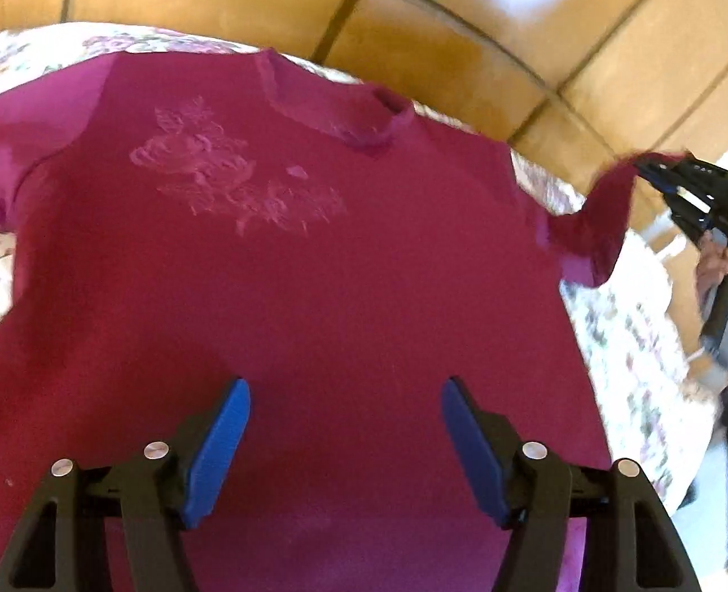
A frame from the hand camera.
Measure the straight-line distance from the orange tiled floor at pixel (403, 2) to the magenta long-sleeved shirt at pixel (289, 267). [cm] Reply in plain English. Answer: The segment joining the orange tiled floor at pixel (403, 2) and the magenta long-sleeved shirt at pixel (289, 267) has a length of 42.5 cm.
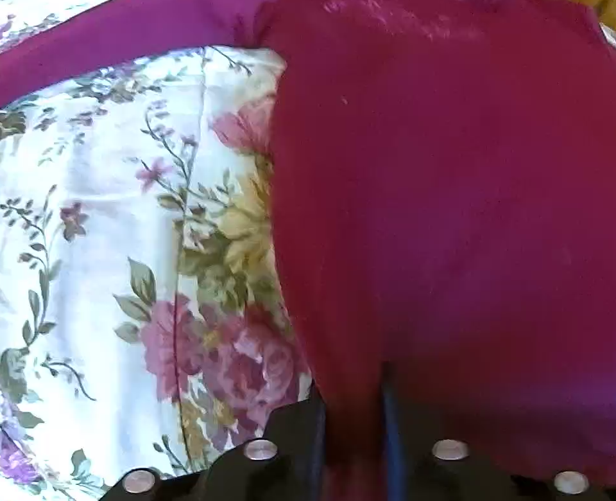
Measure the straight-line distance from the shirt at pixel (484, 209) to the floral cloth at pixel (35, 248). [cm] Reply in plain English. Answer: The segment joining the shirt at pixel (484, 209) and the floral cloth at pixel (35, 248) has a length of 19.6 cm.
